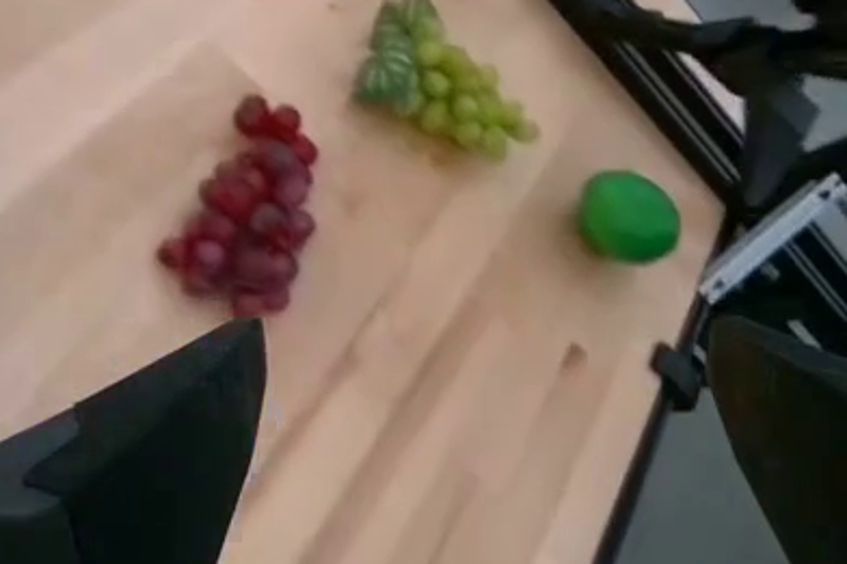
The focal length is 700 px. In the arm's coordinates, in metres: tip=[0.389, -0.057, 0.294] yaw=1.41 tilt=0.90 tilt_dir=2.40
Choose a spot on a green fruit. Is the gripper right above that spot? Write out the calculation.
Green fruit: at (627, 217)
Going straight down, the gripper lands at: (95, 450)
Error right in the image ≈ 0.330 m
Error up in the image ≈ 0.172 m
Image right, in the arm's axes = (cos(yaw), sin(yaw)) = (cos(1.41), sin(1.41)) = (0.160, 0.987)
Image up, in the arm's axes = (-sin(yaw), cos(yaw)) = (-0.987, 0.160)
Move = error right · image right + error up · image up = 0.330 · (0.160, 0.987) + 0.172 · (-0.987, 0.160) = (-0.117, 0.353) m
New position = tip + move = (0.389, -0.057) + (-0.117, 0.353) = (0.272, 0.296) m
Distance to move = √((-0.117)² + 0.353²) = 0.372 m
Lined up (within 0.02 m)? 0.372 ≥ 0.02, so no
